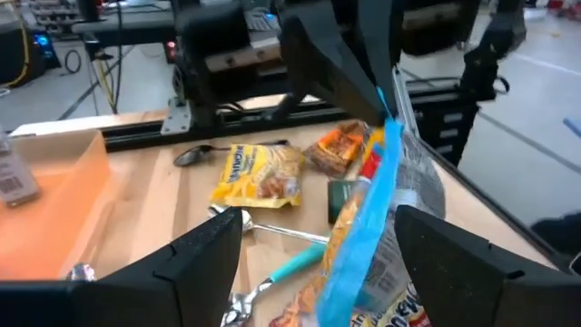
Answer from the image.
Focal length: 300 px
is the robot's hand on the left or right of the yellow snack bag at (260, 173) in this shot?
Right.
Does the straight-line distance between the gripper's fingertips and the light blue handle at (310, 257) exceed 300 millimetres?
No.
For the light blue handle to reach the yellow snack bag at (260, 173), which vertical direction in the image does it need to move?
Up.
Would the fingertips go beyond being level with the yellow snack bag at (260, 173) if the gripper moved 590 millimetres the way it points?
Yes.
